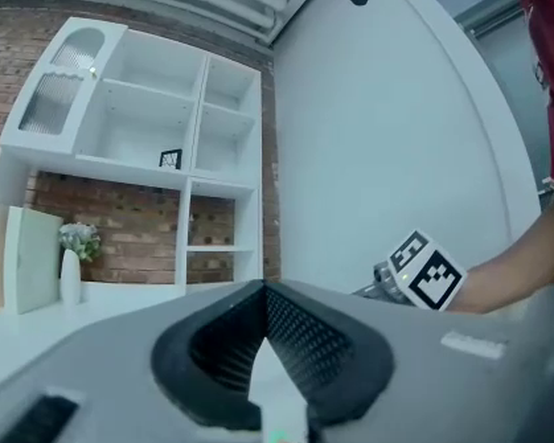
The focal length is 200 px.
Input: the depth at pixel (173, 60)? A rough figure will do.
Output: 71 centimeters
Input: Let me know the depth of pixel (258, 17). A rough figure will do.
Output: 96 centimeters
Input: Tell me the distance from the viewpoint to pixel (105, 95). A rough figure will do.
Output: 53 centimeters
